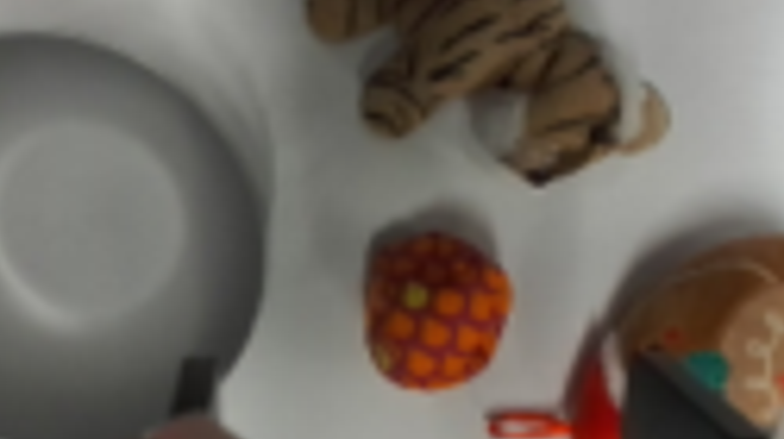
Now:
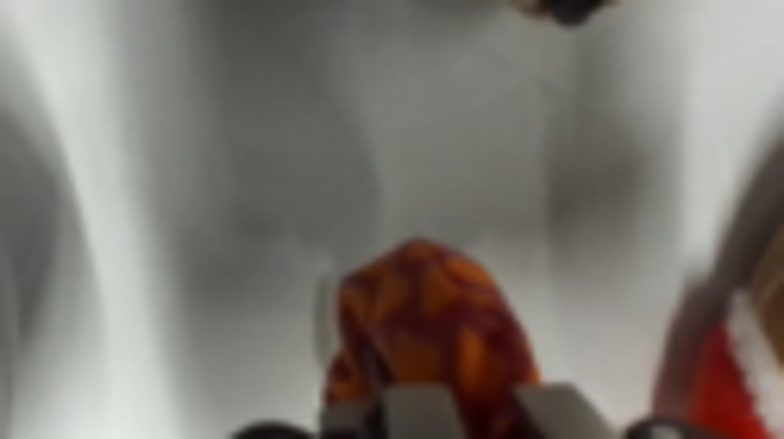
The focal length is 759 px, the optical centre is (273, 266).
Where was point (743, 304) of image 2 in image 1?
[612, 337]
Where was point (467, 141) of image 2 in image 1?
[481, 230]
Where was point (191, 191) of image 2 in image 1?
[335, 232]
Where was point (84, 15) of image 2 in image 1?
[302, 137]
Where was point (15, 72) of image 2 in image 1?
[260, 158]
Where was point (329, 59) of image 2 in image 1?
[418, 178]
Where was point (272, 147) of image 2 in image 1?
[381, 216]
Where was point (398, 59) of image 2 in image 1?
[453, 183]
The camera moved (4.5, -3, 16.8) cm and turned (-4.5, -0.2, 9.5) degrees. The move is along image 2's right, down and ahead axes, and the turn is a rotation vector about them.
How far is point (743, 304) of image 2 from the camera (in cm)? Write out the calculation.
Same point in image 1: (612, 337)
Lens distortion: small
With the camera's turn undone = (612, 337) rotated by (4.5, 0.2, -9.5) degrees = (617, 220)
Shift in x = 617 - 743 = -126 px
Pixels from centre = 617 - 273 = 344 px
Depth = (focal length × move right - pixels from centre × move ahead) / shift = (759 × 4.5 - 344 × 16.8) / (-126) = (3415.5 - 5779.2) / (-126) = -2363.7 / (-126) = 18.8 cm
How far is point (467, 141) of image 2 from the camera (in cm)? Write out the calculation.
Same point in image 1: (481, 230)
Lens distortion: small
With the camera's turn undone = (481, 230) rotated by (4.5, 0.2, -9.5) degrees = (472, 136)
Shift in x = 472 - 467 = 5 px, too small to triangulate
Depth by eye ≈ 18.4 cm
